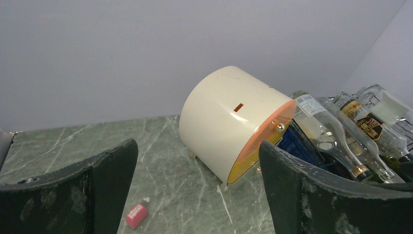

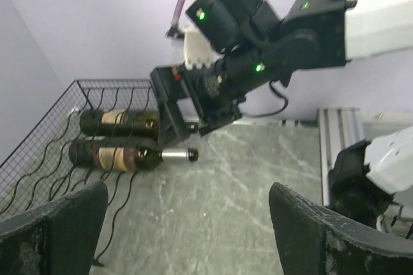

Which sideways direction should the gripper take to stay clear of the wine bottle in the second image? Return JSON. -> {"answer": "right"}
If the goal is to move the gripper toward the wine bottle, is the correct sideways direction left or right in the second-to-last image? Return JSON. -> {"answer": "right"}
